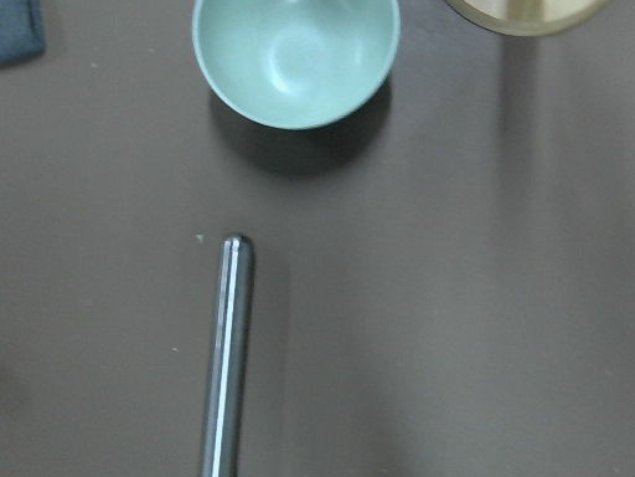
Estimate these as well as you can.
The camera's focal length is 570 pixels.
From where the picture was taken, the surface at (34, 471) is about 43.4 cm away.
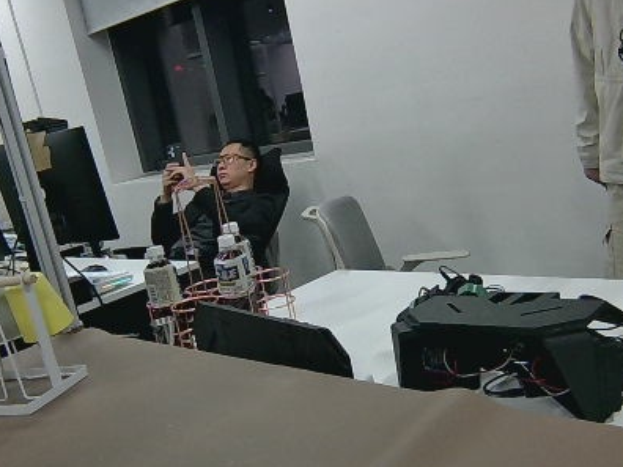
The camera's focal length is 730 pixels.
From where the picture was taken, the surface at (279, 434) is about 75.0 cm away.
